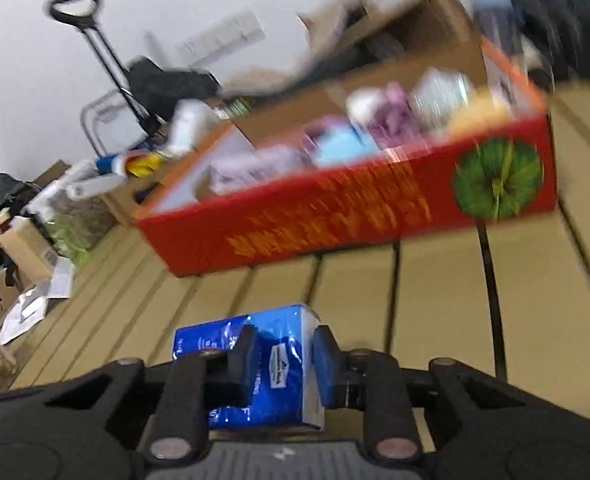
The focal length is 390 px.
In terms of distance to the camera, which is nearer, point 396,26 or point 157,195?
point 157,195

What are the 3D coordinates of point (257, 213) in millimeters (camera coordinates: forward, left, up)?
(266, 26, 19)

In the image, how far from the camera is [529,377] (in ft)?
0.453

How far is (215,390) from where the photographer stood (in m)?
0.092

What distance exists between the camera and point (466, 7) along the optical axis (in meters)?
0.728

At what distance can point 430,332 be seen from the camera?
18.5cm

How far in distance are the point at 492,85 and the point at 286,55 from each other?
72.2cm

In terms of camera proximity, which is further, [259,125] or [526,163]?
[259,125]

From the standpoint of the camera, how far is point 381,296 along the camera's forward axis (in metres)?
0.224

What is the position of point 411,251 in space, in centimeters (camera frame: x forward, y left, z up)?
(24.1, -7.5, -0.8)

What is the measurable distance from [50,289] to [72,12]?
1006 mm

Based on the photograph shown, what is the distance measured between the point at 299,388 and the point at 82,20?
0.984 metres

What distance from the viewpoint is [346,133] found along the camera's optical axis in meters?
0.266

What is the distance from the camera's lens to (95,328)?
0.348 meters

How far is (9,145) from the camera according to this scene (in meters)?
1.346

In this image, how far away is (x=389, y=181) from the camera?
0.223m

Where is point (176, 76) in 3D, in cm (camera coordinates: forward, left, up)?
(84.3, 28.5, 39.6)

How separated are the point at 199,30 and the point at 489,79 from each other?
86.7cm

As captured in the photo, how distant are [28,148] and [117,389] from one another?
1.722 metres

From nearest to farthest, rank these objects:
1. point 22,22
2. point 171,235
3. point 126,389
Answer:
point 126,389 → point 171,235 → point 22,22

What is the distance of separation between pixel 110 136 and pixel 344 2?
38.88 inches

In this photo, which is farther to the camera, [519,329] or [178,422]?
[519,329]

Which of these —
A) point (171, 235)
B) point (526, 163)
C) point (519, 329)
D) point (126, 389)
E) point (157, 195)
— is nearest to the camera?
point (126, 389)
